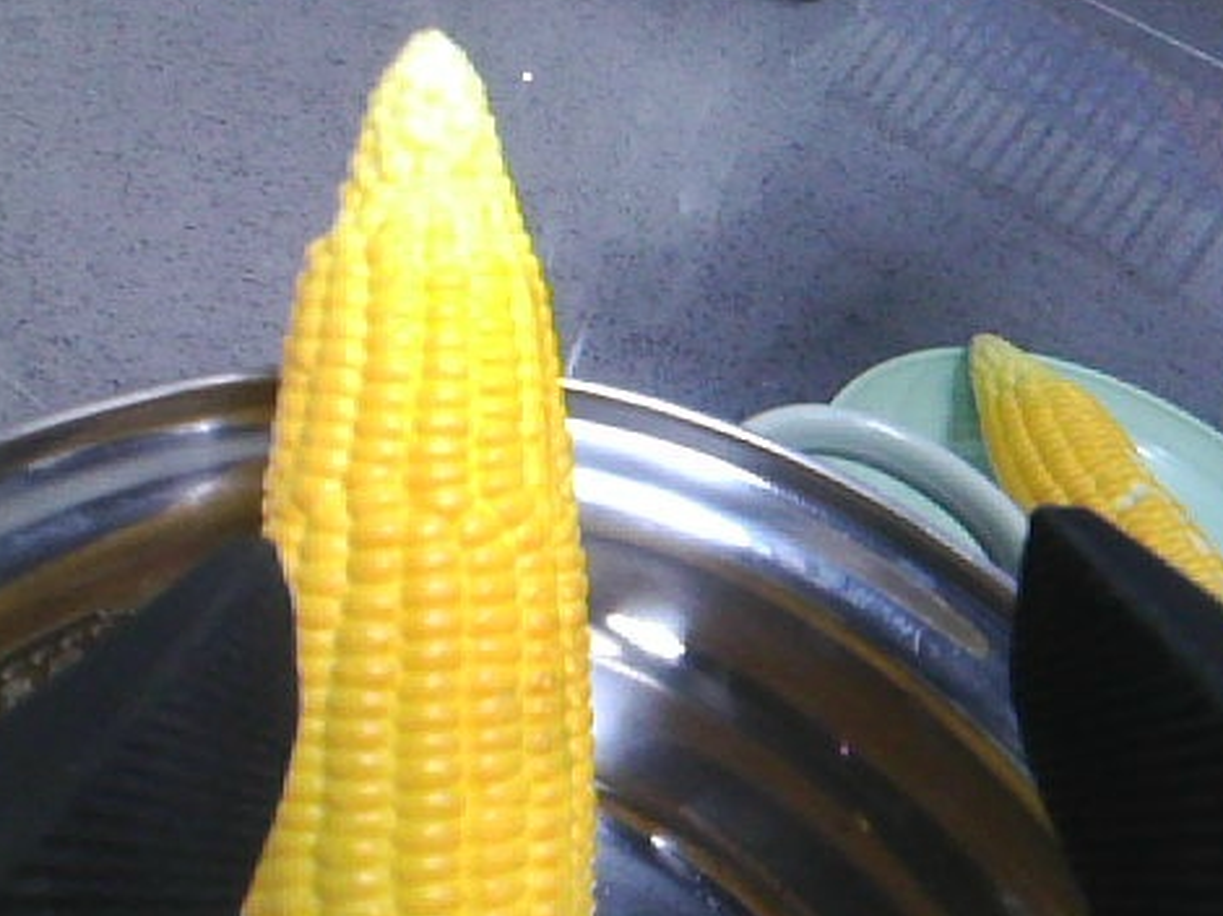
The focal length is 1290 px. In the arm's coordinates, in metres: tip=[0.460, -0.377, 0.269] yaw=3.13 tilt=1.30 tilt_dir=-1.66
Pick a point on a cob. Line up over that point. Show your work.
Cob: pixel (433, 571)
Going straight down, the gripper lands at: (528, 870)
Error right in the picture ≈ -0.017 m
Error up in the picture ≈ 0.026 m
Picture right, in the arm's axes = (cos(yaw), sin(yaw)) = (cos(3.13), sin(3.13)) = (-1.000, 0.012)
Picture up, in the arm's axes = (-sin(yaw), cos(yaw)) = (-0.012, -1.000)
Move = error right · picture right + error up · picture up = -0.017 · (-1.000, 0.012) + 0.026 · (-0.012, -1.000) = (0.017, -0.026) m
Goal = tip + move = (0.460, -0.377) + (0.017, -0.026) = (0.477, -0.403) m
Length of the move = √(0.017² + (-0.026)²) = 0.031 m
Lined up already (within 0.02 m)? 0.031 ≥ 0.02, so no
